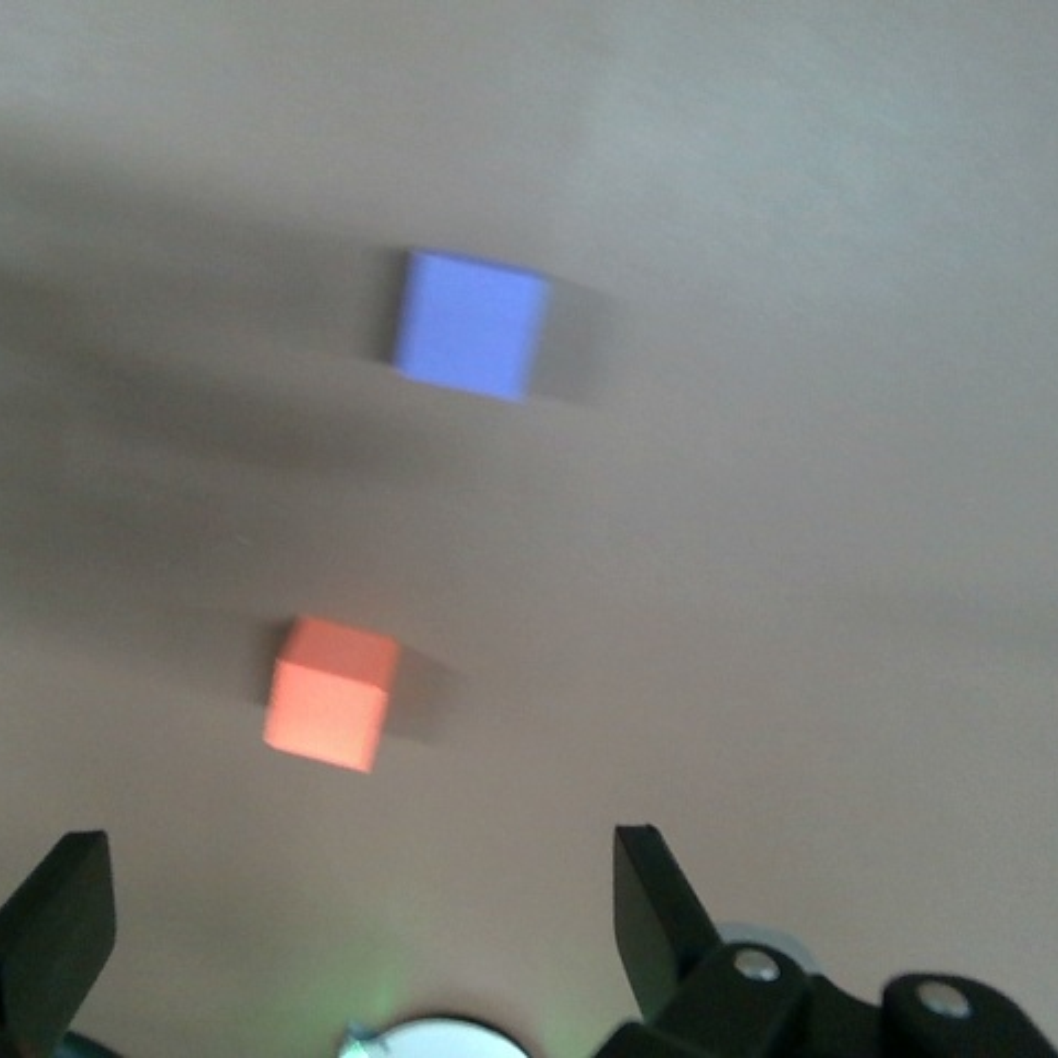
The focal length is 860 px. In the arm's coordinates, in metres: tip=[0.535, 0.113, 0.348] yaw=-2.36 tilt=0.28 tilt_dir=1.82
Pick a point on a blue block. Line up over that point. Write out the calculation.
Blue block: pixel (470, 320)
Spot straight below the gripper: (483, 422)
Offset right in the picture: about -0.002 m
Offset up in the picture: about 0.064 m
Picture right, in the arm's axes = (cos(yaw), sin(yaw)) = (cos(-2.36), sin(-2.36)) = (-0.710, -0.704)
Picture up, in the arm's axes = (-sin(yaw), cos(yaw)) = (0.704, -0.710)
Move = offset right * picture right + offset up * picture up = -0.002 * (-0.710, -0.704) + 0.064 * (0.704, -0.710) = (0.046, -0.044) m
Goal = tip + move = (0.535, 0.113) + (0.046, -0.044) = (0.581, 0.069) m
Distance to move = sqrt(0.046^2 + (-0.044)^2) = 0.064 m
Lined up to begin with (within 0.02 m)? 0.064 >= 0.02, so no
